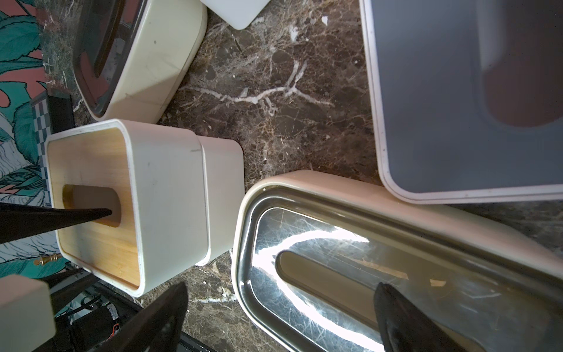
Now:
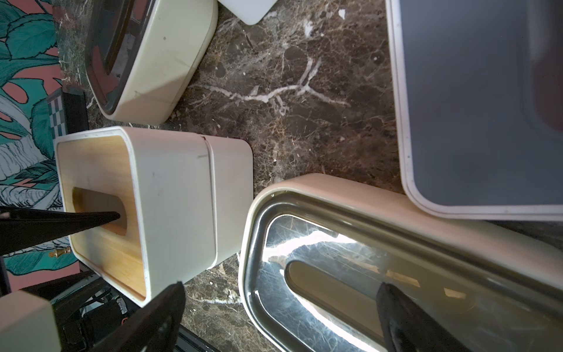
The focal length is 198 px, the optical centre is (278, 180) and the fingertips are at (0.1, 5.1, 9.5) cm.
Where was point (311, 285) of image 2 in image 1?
[300, 274]
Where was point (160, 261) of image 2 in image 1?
[155, 249]
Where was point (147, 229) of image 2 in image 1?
[143, 217]
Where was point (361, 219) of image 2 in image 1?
[346, 209]
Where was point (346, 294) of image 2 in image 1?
[333, 280]
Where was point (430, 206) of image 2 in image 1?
[403, 194]
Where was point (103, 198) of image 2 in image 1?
[96, 197]
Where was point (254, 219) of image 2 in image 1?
[245, 213]
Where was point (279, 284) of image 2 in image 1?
[270, 274]
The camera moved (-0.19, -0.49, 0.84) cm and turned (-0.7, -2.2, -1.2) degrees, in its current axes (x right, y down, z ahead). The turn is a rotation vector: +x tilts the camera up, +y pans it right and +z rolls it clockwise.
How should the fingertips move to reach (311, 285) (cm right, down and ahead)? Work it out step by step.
Match in image 1: (300, 274)
Lens distortion: small
Without the rotation = (300, 274) rotated by (0.7, 2.2, 1.2) degrees = (306, 272)
Parallax in y = 272 − 285 = -13 px
Pixels from centre = 272 − 180 = 92 px
Depth = (focal length × move down − pixels from centre × move ahead) ÷ parallax = (198 × (-0.49) − 92 × 0.84) ÷ (-13) = (-97.02 − 77.28) ÷ (-13) = -174.3 ÷ (-13) = 13.4 cm
Right of the camera ≈ 2.2 cm
Down from the camera ≈ 6.6 cm
From the fingertips = (right, down, depth) − fingertips = (2.2, 6.6, 13.4) − (0.1, 5.1, 9.5) = (2.1, 1.5, 3.9) cm
Between the fingers? no
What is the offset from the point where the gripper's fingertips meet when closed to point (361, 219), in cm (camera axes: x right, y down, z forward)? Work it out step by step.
Match in image 1: (346, 209)
Lens distortion: small, but non-square pixels can throw off triangulation
Depth by eye ≈ 10.9 cm
Right of the camera ≈ 4.6 cm
Down from the camera ≈ 2.0 cm
From the fingertips = (right, down, depth) − fingertips = (4.6, 2.0, 10.9) − (0.1, 5.1, 9.5) = (4.5, -3.1, 1.4) cm
Between the fingers? no
